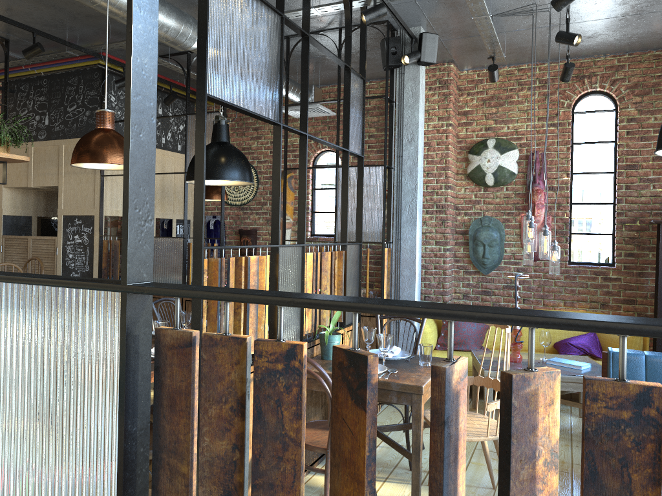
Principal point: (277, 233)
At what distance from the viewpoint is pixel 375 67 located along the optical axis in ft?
20.5

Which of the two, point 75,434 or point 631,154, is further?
point 631,154

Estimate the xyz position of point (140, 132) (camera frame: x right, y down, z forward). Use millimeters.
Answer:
(-176, -131, 735)

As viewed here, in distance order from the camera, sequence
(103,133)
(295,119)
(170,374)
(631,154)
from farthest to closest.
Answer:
(295,119), (631,154), (103,133), (170,374)

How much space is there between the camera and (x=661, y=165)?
5.44 metres

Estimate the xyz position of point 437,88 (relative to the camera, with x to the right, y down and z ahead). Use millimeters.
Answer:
(1704, -1534, 6040)

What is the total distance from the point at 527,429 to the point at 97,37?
5672mm

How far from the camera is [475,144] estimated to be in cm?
613

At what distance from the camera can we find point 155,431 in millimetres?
718

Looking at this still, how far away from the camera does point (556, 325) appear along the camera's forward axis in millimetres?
497

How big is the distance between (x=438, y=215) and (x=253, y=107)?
3704mm

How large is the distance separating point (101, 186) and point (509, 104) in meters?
4.51

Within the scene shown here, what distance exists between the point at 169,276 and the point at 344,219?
2.50 meters

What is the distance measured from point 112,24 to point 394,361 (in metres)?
3.80

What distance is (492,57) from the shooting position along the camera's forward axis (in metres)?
5.33

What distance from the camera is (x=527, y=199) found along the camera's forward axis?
5.92 metres

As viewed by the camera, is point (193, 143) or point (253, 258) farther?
point (193, 143)

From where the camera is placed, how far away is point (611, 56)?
5632 millimetres

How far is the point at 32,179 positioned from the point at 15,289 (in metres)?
6.56

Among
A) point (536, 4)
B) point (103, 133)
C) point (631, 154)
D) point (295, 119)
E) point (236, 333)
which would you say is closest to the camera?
point (236, 333)

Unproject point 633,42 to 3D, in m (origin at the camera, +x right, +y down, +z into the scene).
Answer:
(3.31, -1.77, 5.30)

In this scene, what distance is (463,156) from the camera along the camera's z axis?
6.27m

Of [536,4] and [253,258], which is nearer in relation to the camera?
[253,258]
